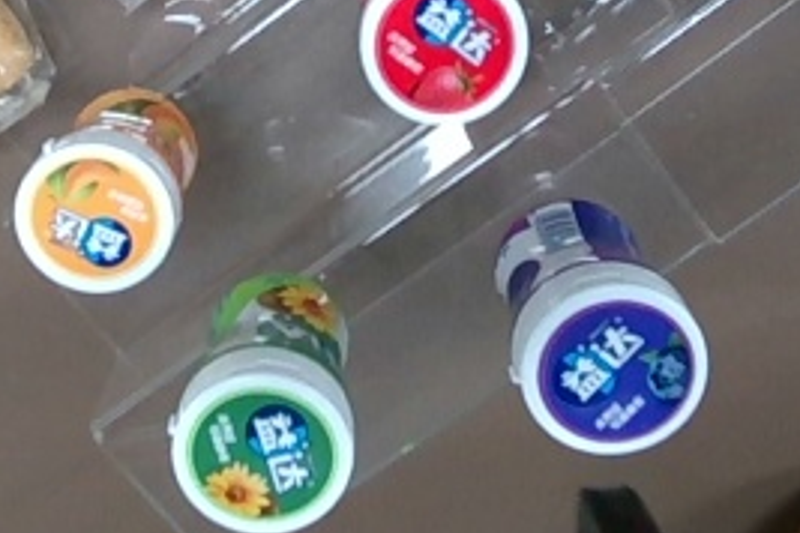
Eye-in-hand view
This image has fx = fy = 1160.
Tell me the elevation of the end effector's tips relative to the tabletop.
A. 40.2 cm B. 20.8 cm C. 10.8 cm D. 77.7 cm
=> A
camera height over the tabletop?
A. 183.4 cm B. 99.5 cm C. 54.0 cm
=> C
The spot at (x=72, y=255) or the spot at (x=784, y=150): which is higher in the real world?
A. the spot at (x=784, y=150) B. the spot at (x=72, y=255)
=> B
